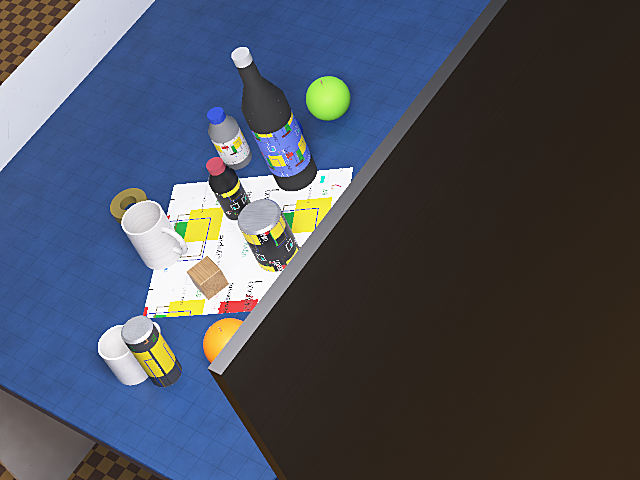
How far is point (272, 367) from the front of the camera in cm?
160.5

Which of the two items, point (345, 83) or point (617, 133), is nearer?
point (617, 133)

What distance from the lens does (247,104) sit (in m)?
2.308

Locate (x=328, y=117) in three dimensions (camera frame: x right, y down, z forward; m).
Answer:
(0.015, -0.216, 2.496)

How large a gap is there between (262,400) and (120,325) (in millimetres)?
713

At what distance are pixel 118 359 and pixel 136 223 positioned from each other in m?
0.288

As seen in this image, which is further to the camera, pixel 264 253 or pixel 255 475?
pixel 264 253

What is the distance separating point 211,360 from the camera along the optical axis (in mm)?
2212

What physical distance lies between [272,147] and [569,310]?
55.9cm

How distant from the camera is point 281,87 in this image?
2.622m

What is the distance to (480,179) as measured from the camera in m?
1.853

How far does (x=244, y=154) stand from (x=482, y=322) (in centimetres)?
68.6

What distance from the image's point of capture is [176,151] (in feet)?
8.523

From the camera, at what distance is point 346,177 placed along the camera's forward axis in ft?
7.988

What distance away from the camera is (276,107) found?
7.577 ft

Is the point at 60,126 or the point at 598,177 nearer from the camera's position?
the point at 598,177

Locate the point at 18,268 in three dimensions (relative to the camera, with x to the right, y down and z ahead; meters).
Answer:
(-0.538, 0.051, 2.530)
